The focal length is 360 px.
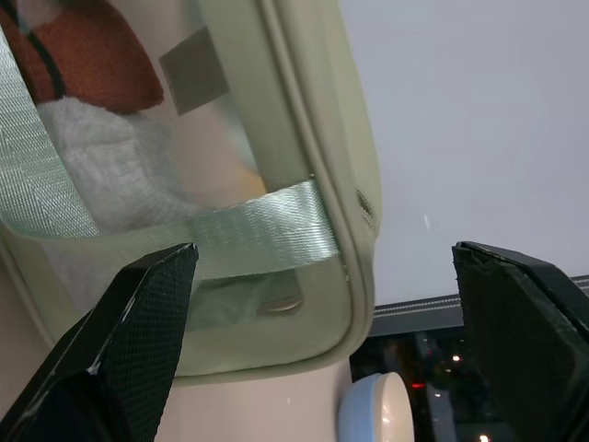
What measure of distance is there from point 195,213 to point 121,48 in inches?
3.43

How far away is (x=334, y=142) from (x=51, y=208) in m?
0.087

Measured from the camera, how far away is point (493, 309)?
0.266 feet

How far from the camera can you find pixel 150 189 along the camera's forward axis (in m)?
0.132

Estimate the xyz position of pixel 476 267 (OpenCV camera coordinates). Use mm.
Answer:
(46, 11, 89)

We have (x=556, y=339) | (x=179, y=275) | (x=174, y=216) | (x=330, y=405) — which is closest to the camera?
(x=556, y=339)

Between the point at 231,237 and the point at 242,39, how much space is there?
0.057 metres

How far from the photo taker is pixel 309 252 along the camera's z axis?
11.0cm

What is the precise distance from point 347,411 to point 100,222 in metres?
0.425

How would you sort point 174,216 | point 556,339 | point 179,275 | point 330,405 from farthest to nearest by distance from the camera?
point 330,405
point 174,216
point 179,275
point 556,339

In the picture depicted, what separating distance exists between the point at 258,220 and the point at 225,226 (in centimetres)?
1.1

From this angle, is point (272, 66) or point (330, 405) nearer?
point (272, 66)

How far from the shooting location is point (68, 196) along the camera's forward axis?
11.2 centimetres

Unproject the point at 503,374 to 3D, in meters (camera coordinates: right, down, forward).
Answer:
(0.046, 0.033, 0.077)

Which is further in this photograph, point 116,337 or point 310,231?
point 310,231

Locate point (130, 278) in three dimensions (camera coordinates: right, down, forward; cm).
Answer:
(-3.3, 1.2, 7.5)

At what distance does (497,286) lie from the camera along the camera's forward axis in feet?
0.259

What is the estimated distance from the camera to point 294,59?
0.096 metres

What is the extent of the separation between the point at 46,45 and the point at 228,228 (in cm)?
8.7

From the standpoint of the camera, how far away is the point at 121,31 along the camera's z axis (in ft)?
0.509

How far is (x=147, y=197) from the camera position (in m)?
0.129

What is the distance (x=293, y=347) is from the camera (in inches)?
5.14

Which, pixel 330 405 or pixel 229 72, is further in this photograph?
pixel 330 405
